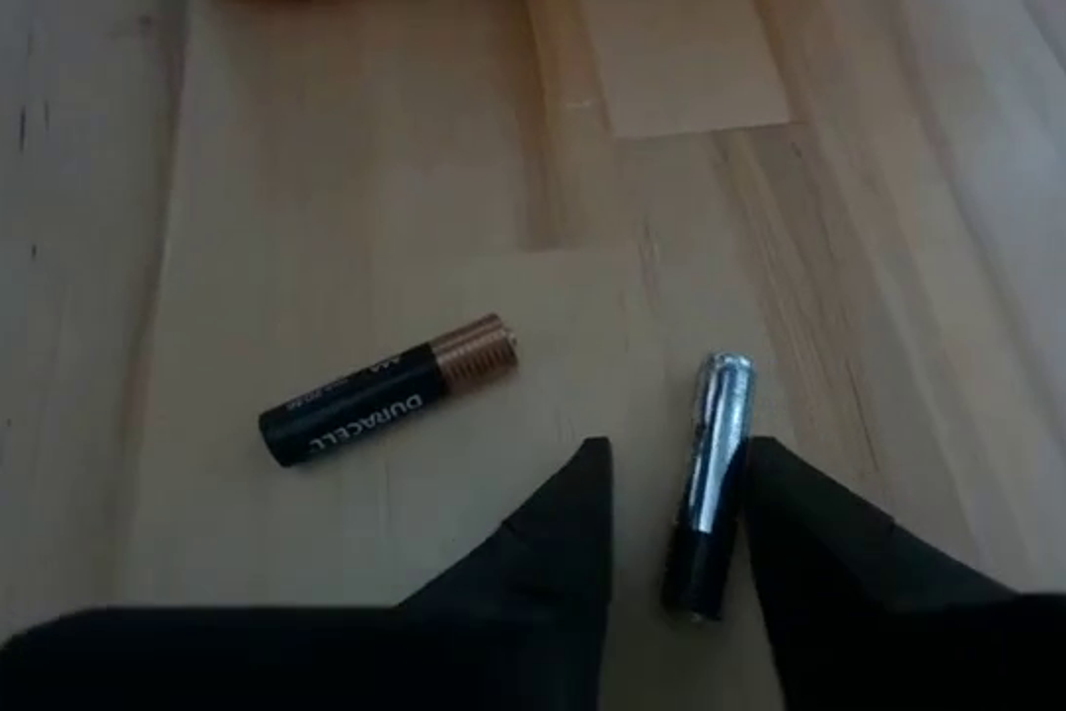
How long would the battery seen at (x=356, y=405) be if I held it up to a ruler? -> Estimated 4.0 cm.
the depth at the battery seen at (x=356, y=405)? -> I'd estimate 9.9 cm.
